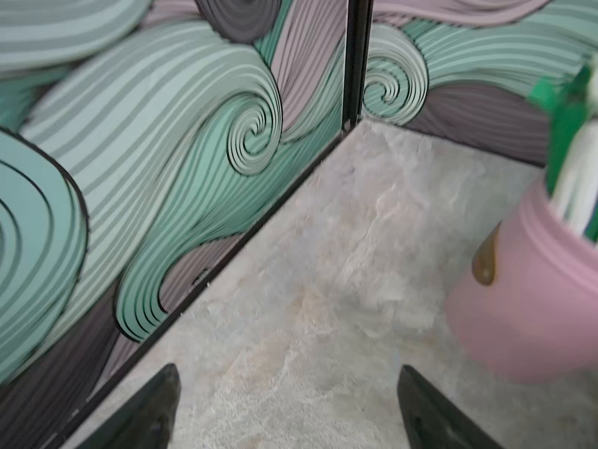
the camera and the spot at pixel column 18, row 265 more than 40 centimetres apart? Return a boolean. Answer: False
the camera and the spot at pixel column 514, row 266 more than 7 centimetres apart? Return a boolean. Answer: True
the camera and the spot at pixel column 498, row 422 more than 14 centimetres apart? Return a boolean. Answer: True
the camera and the spot at pixel column 526, row 178 more than 15 centimetres apart? Return a boolean. Answer: True
the camera and the spot at pixel column 312, row 271 more than 10 centimetres apart? Return a boolean. Answer: True
the camera and the spot at pixel column 249, row 393 more than 60 centimetres apart? Return a boolean. Answer: False
